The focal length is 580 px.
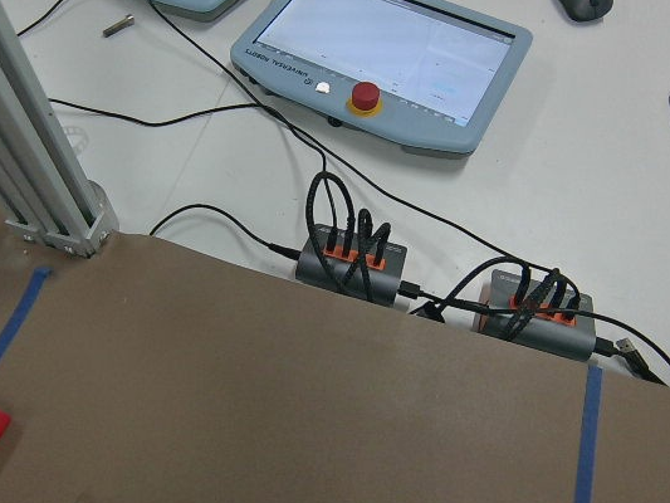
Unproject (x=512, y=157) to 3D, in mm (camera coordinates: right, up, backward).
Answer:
(195, 103, -649)

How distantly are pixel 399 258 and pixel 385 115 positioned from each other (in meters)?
0.169

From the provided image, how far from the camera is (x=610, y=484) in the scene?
1.237 ft

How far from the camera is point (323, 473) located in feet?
1.208

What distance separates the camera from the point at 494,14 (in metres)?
0.769

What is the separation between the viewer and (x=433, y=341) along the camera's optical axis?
0.419 m

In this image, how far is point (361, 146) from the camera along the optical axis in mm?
643

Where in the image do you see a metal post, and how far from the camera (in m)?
(0, 131), 0.322 m

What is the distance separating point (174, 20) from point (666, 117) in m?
0.603

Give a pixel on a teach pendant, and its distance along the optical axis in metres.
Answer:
(385, 57), 0.669 metres

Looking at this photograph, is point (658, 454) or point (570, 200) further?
point (570, 200)

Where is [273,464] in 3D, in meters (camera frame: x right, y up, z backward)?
(-0.040, -0.137, -0.369)

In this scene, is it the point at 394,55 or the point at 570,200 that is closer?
the point at 570,200

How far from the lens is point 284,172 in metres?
0.619

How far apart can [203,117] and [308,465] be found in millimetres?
424

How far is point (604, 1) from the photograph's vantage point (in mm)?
758

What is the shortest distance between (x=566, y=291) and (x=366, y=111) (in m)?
0.272

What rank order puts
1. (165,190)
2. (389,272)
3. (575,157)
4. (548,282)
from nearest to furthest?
(548,282), (389,272), (165,190), (575,157)

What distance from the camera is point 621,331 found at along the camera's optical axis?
0.552m
